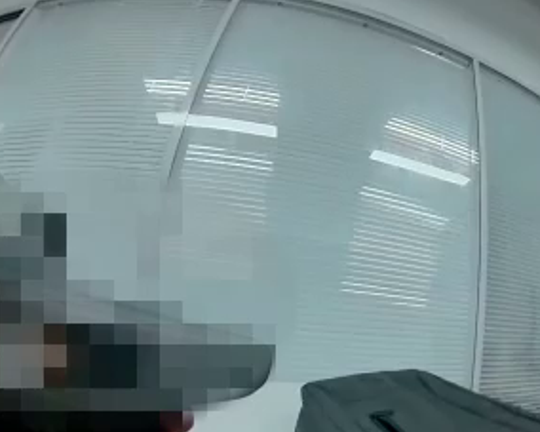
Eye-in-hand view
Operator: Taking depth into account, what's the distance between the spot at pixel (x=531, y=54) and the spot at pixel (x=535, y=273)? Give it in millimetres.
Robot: 1394 millimetres
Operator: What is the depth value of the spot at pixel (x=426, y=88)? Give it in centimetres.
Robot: 108.9 centimetres
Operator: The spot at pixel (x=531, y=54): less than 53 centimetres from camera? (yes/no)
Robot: No
